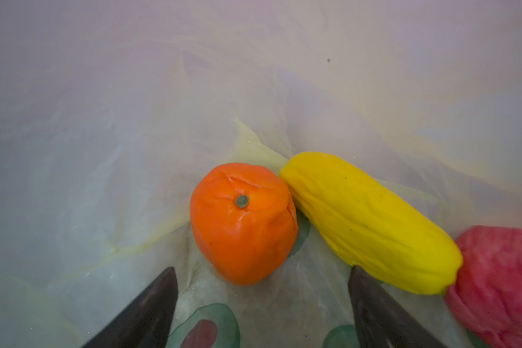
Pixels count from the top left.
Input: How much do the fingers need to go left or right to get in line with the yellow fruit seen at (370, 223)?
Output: 6.8 cm to the right or so.
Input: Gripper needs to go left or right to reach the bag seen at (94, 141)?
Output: I'm going with left.
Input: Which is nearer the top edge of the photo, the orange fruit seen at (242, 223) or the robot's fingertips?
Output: The orange fruit seen at (242, 223) is nearer the top of the photo than the robot's fingertips.
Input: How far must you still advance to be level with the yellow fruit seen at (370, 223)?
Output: 3.3 cm from the fingertips.
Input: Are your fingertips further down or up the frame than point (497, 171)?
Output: The fingertips are further down in the frame.
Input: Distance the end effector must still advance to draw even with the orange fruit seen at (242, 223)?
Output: 3.1 cm ahead.
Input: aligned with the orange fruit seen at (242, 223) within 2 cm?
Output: yes
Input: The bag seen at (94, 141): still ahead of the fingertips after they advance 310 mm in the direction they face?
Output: no
